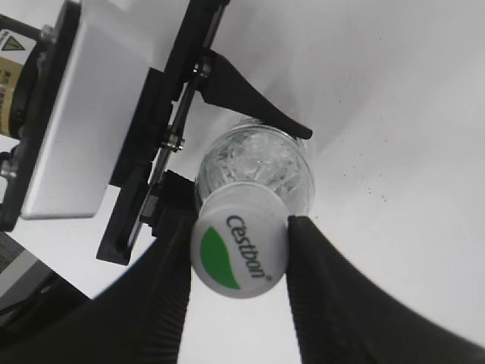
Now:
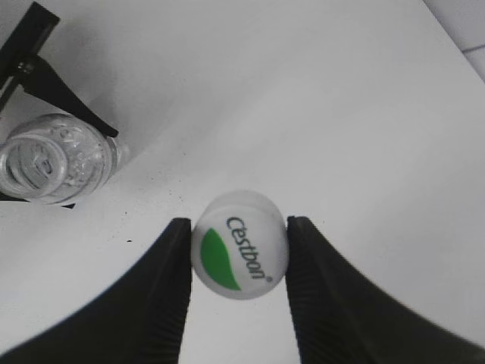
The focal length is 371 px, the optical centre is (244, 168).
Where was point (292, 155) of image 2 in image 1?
out of view
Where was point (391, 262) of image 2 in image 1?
out of view
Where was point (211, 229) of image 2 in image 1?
moved
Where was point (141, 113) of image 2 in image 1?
[327, 93]
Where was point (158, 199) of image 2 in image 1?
[354, 199]
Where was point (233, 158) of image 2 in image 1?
[458, 139]
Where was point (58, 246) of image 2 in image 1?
hidden
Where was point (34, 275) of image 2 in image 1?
hidden
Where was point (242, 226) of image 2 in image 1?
moved
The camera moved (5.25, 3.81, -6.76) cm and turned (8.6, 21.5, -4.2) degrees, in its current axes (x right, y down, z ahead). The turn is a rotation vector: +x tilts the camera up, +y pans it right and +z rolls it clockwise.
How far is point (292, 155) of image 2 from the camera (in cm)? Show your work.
Match in image 1: out of view, so can't triangulate
Estimated depth: about 37.2 cm
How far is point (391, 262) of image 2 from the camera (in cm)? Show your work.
Match in image 1: out of view, so can't triangulate
Estimated depth: about 40.7 cm
